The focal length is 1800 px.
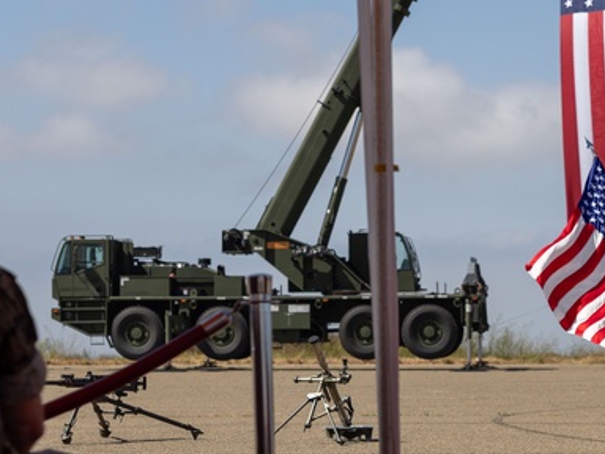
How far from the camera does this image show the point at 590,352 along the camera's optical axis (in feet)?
129

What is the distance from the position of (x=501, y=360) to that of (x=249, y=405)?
17.9 metres

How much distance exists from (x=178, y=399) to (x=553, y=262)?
866 cm

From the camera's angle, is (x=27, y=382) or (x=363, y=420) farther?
(x=363, y=420)

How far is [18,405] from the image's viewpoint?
3.68 meters

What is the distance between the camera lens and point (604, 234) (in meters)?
14.3

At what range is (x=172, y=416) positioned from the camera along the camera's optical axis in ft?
61.7

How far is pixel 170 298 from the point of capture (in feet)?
122

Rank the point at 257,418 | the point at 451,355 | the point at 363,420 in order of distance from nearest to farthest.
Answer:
the point at 257,418 < the point at 363,420 < the point at 451,355

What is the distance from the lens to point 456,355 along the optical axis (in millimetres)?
39355

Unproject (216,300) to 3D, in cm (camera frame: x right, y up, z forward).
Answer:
(-176, -151, 3719)

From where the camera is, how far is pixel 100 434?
16.2 m

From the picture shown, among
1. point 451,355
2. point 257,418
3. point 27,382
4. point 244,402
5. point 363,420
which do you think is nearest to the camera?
point 27,382

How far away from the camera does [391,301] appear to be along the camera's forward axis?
17.7ft

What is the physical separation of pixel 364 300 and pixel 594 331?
2171 cm

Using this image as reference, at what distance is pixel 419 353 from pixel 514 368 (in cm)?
202

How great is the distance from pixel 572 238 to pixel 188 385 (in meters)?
12.3

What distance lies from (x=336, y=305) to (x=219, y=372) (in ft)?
18.8

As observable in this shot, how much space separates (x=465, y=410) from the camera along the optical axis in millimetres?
19496

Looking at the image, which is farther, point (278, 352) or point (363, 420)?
point (278, 352)

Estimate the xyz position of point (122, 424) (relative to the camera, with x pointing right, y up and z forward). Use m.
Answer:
(-1.74, -1.91, 17.42)

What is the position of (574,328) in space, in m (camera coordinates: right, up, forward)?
(2.18, -0.81, 14.27)

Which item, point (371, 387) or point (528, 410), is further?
point (371, 387)
